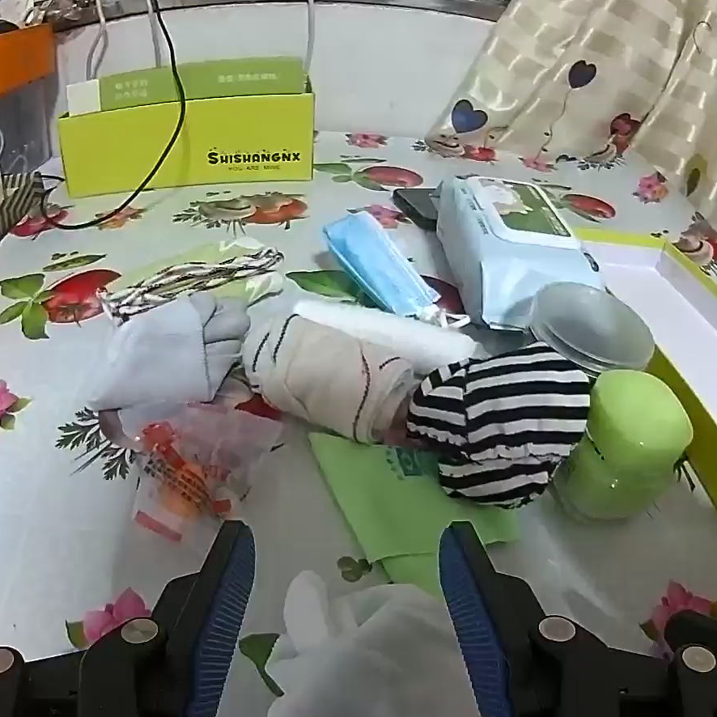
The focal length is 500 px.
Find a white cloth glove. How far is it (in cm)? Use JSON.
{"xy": [371, 683], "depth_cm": 12.5}
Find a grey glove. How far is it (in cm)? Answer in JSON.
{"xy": [168, 351], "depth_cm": 23.0}
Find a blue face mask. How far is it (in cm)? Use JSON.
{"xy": [379, 266], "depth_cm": 29.8}
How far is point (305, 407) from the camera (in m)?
0.23
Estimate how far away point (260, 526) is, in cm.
20.9
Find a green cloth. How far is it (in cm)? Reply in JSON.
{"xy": [395, 497], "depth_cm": 21.2}
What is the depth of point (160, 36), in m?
0.49
